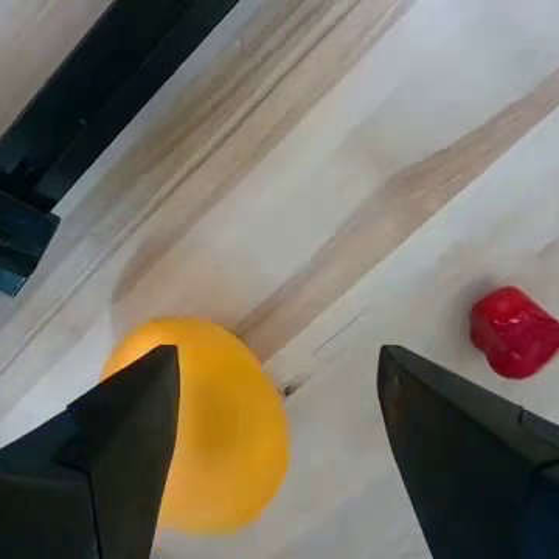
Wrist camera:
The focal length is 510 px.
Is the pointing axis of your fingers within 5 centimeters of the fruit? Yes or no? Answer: Yes.
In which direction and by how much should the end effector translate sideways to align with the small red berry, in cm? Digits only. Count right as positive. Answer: +8.2
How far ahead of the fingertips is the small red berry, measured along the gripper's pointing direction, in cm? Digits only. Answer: 5.6
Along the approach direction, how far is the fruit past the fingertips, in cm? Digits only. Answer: 2.4
